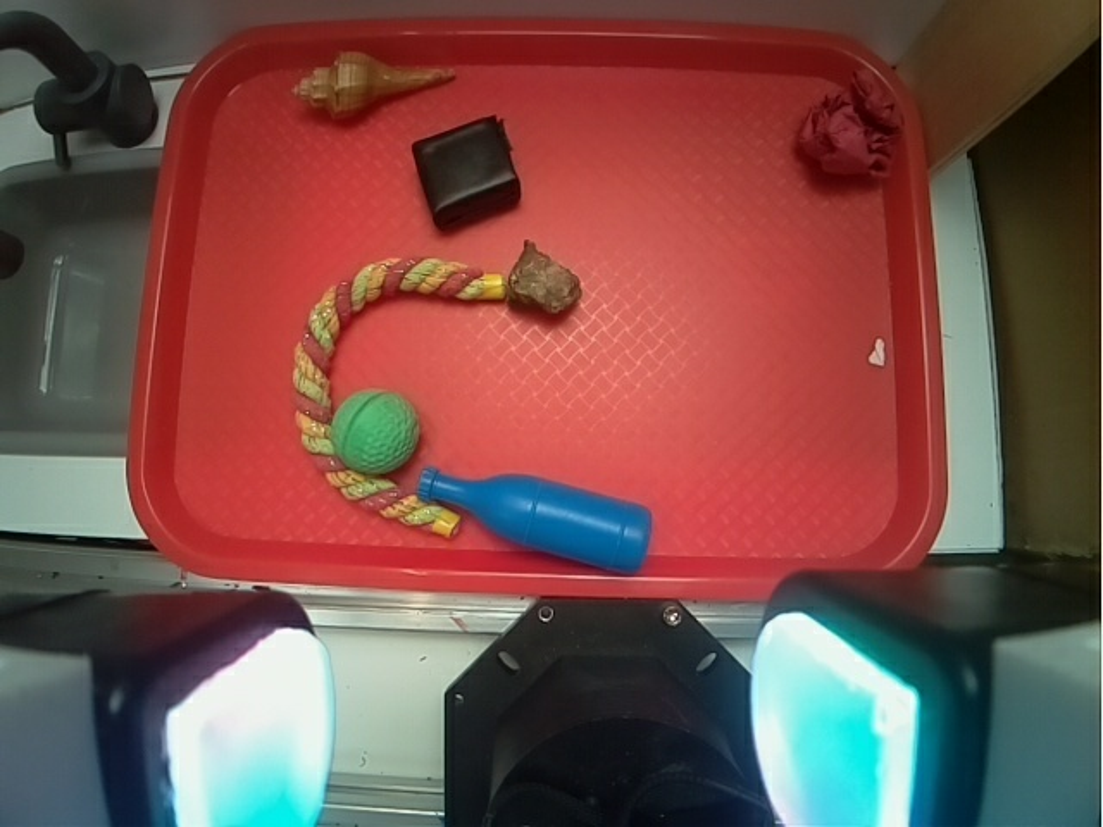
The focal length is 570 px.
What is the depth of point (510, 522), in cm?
26.4
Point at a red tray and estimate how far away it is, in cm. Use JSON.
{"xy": [741, 448], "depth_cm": 28.8}
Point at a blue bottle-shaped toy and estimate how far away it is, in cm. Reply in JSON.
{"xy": [548, 517], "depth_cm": 26.0}
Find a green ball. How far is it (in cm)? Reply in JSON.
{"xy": [374, 431], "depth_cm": 27.2}
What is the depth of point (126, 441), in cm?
30.7
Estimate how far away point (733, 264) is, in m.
0.297
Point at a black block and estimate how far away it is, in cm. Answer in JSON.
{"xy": [466, 173], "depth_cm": 28.8}
